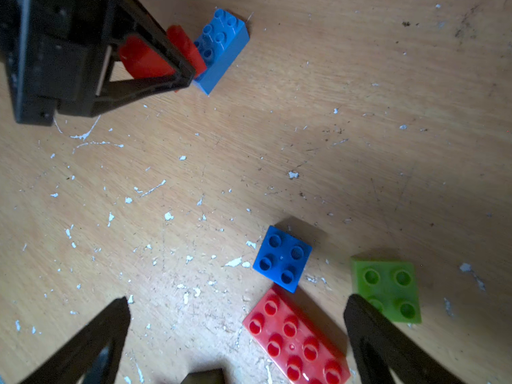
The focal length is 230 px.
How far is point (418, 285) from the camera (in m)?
0.15
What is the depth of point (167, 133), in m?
0.23
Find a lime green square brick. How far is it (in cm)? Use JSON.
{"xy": [383, 279], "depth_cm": 13.6}
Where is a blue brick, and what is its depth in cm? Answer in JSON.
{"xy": [282, 258], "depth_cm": 15.5}
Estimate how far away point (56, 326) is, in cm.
23.1
